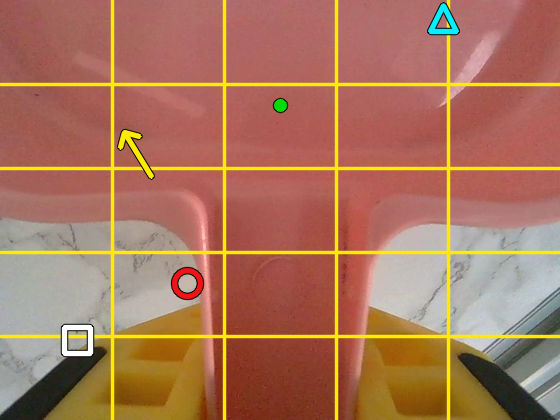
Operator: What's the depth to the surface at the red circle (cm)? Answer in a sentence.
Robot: The depth is 12.1 centimetres.
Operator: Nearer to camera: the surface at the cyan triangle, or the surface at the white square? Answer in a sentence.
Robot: The surface at the cyan triangle sits closer.
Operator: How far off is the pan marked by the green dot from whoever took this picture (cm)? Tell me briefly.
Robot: Around 8.3 centimetres.
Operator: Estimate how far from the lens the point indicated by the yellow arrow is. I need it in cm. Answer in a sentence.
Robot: The camera is 8.1 centimetres from the point indicated by the yellow arrow.
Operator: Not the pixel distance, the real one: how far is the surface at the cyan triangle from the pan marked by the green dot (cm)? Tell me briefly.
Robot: Around 4.3 centimetres, point to point.
